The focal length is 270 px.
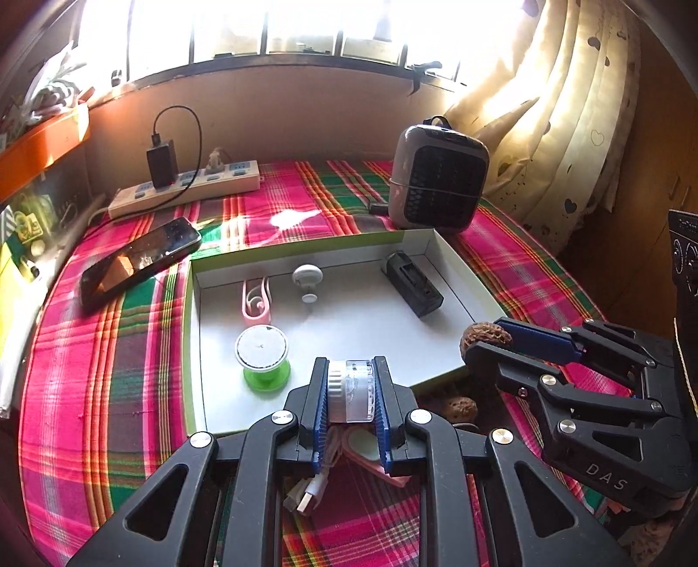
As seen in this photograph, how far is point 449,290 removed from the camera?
258 millimetres

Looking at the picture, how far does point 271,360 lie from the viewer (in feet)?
0.49

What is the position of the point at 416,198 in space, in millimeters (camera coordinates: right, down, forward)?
(78, -112, 288)

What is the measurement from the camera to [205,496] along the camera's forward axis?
1.84 inches

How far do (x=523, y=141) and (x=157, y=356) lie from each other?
0.78m

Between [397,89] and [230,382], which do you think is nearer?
[230,382]

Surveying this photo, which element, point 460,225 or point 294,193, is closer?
point 460,225

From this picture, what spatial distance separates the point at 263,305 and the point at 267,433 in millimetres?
138

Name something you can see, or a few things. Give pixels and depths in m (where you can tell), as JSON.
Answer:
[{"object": "power strip", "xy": [207, 187], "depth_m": 0.327}, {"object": "pink clip", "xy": [257, 301], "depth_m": 0.202}, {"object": "green-rimmed white box", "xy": [475, 285], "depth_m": 0.226}, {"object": "curtain", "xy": [567, 109]}, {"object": "green spool", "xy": [263, 355], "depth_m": 0.151}, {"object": "black phone", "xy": [139, 259], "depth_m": 0.223}]

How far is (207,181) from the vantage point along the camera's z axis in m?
0.33

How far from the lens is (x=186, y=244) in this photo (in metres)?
0.25

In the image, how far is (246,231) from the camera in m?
0.28

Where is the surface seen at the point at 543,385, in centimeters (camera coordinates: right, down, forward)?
(8.2, 3.7, 8.7)

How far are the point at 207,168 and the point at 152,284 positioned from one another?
226mm

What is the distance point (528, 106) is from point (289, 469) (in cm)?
65.2

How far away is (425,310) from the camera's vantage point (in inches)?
8.89

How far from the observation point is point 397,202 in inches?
11.73

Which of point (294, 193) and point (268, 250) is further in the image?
point (294, 193)
